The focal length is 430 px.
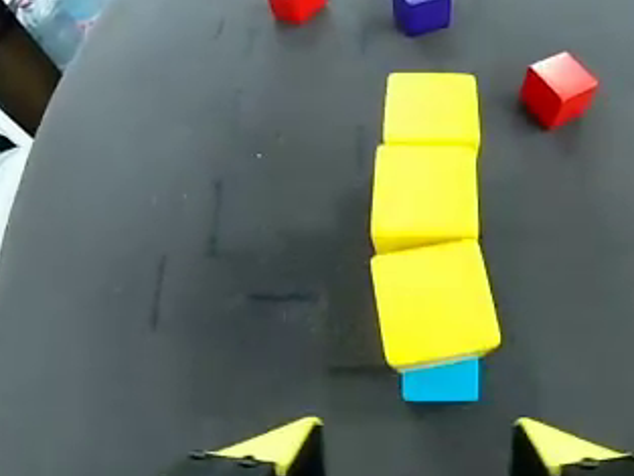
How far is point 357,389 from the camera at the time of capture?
0.629ft

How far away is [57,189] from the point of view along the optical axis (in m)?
0.294

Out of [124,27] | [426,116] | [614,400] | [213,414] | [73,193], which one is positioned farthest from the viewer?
[124,27]

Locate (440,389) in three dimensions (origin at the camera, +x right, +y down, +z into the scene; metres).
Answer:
(0.047, 0.061, 0.157)

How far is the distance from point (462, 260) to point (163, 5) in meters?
0.395

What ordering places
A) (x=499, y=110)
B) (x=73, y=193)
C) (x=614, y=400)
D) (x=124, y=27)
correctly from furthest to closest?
(x=124, y=27) → (x=73, y=193) → (x=499, y=110) → (x=614, y=400)

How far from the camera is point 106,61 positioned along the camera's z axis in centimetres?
34.3

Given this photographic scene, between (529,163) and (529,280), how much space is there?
69mm

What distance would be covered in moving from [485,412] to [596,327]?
0.233 feet

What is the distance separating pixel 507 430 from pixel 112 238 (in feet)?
0.841

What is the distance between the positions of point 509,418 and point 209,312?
0.161 meters

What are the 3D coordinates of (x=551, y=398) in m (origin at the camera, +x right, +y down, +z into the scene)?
(0.107, 0.075, 0.167)

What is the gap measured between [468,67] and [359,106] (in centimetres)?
7.6

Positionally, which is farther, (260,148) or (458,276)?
(260,148)

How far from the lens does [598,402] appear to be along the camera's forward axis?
0.160m

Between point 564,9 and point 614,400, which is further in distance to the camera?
point 564,9

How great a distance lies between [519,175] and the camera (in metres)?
0.213

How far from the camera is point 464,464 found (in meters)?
0.166

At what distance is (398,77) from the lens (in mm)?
143

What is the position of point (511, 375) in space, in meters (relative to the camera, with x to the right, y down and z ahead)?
(0.089, 0.065, 0.176)

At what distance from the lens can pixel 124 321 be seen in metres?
0.236

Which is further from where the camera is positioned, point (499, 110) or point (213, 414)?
point (499, 110)

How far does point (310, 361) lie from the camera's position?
0.202 metres
